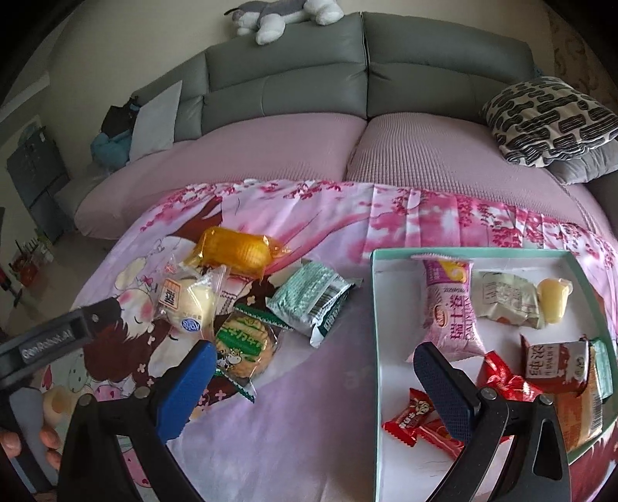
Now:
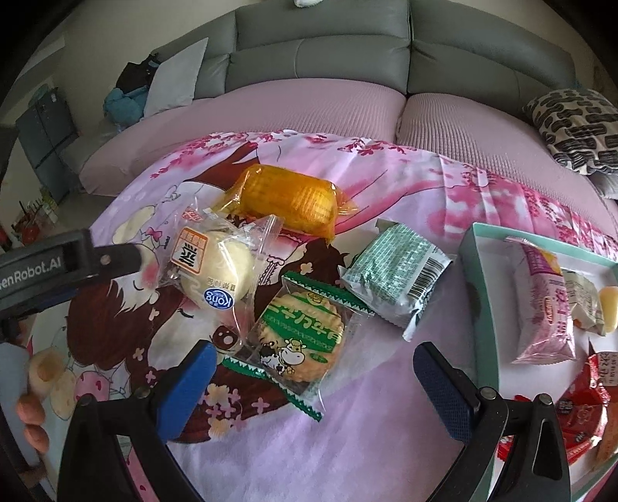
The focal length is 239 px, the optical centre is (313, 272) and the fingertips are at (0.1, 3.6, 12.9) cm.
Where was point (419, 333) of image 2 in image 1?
[327, 341]
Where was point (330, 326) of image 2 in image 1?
[258, 338]
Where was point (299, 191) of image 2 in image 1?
[241, 246]
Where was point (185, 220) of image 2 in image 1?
[166, 273]
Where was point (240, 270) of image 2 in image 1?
[203, 305]
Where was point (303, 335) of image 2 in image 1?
[241, 345]
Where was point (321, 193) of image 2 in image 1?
[254, 246]
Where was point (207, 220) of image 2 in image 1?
[181, 271]
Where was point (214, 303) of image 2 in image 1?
[188, 328]
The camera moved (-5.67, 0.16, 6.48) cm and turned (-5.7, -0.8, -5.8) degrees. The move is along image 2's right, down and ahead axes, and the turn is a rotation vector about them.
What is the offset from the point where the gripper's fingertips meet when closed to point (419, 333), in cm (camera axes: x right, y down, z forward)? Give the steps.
Match in image 1: (327, 341)
Lens distortion: too large to triangulate
Depth by eye ≈ 13.8 cm
Right of the camera ≈ 6.8 cm
Down from the camera ≈ 3.9 cm
From the fingertips = (right, down, depth) - fingertips = (6.8, 3.9, 13.8) - (0.1, 3.6, 12.9) = (6.7, 0.3, 0.9) cm
Would closing now pinch that exact spot? no
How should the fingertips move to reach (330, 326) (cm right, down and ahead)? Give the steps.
Match in image 1: (258, 338)
Lens distortion: small
Without the rotation = (258, 338) rotated by (5.7, 0.8, 5.8) degrees = (258, 307)
Disparity in x = 258 - 330 = -72 px
Pixels from centre = 258 - 313 = -55 px
Depth = (focal length * move right - pixels from centre * move ahead) / disparity = (239 * (-5.67) - (-55) * 6.48) / (-72) = (-1355.13 - (-356.4)) / (-72) = -998.73 / (-72) = 13.9 cm
Right of the camera = (x - centre x) * depth / focal length = (330 - 313) * 13.9 / 239 = 1.0 cm
Down from the camera = (y - centre y) * depth / focal length = (326 - 272) * 13.9 / 239 = 3.1 cm
From the fingertips = (right, down, depth) - fingertips = (1.0, 3.1, 13.9) - (0.1, 3.6, 12.9) = (0.9, -0.5, 1.0) cm
Would closing now pinch that exact spot? maybe
